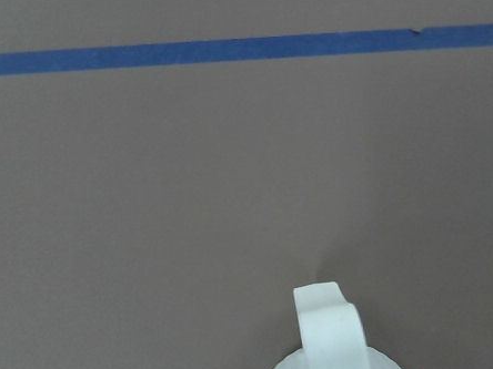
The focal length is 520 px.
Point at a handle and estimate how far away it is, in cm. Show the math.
Position in the image: (329, 321)
Endpoints: (303, 352), (364, 341)
Apparent size = √((364 - 303)² + (352 - 341)²) = 62 px
True size ≈ 1.8 cm
Distance = focal length · true size / apparent size = 520 · 1.8 / 62 = 15.1 cm
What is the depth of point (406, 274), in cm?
23.5
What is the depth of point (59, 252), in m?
0.239
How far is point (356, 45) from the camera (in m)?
0.233
